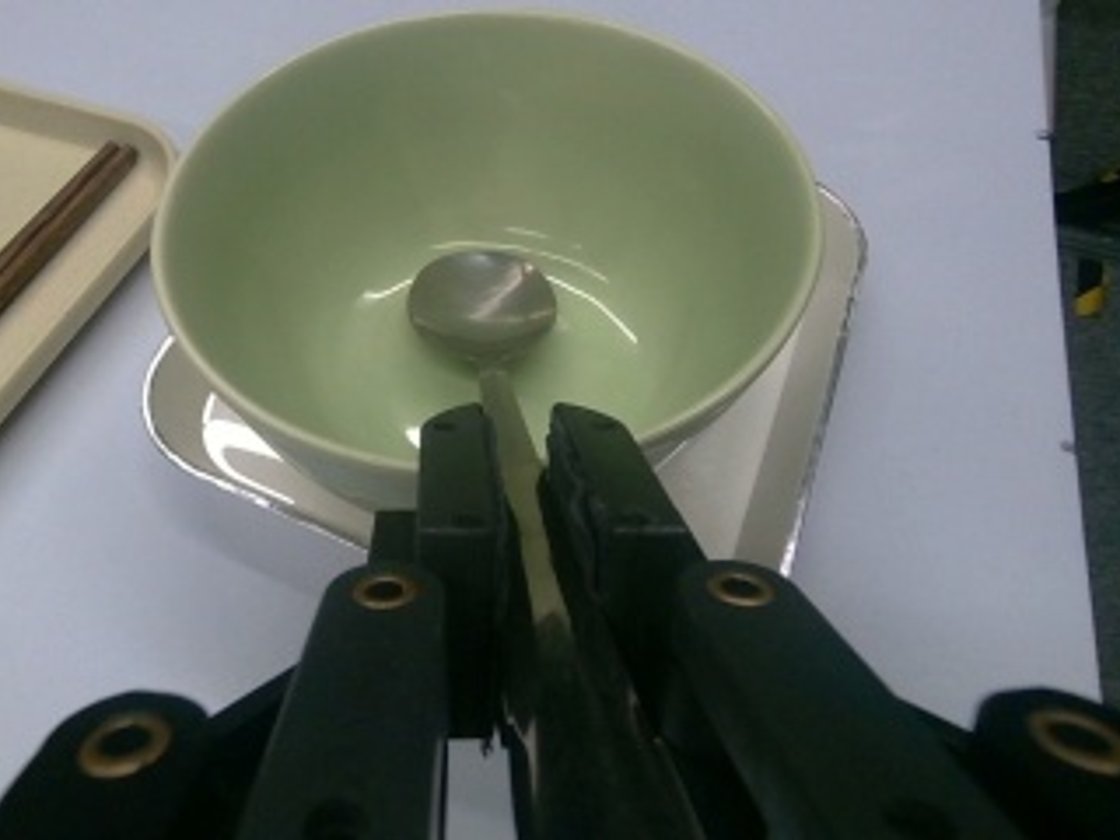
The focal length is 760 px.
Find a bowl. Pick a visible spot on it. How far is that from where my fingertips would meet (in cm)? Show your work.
Where the fingertips would meet: pixel (513, 478), depth ≈ 11.2 cm
Bowl: pixel (533, 134), depth ≈ 18.6 cm
Forward = object depth − fingertip depth = 18.6 − 11.2 = 7.4 cm
Right of the fingertips ≈ 1.1 cm
Down from the fingertips ≈ -7.9 cm
Straight-line distance = √(forward² + right² + down²) = √(7.4² + 1.1² + (-7.9)²) = 10.9 cm
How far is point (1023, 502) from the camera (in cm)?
17.6
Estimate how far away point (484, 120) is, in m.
0.185
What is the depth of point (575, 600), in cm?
7.9
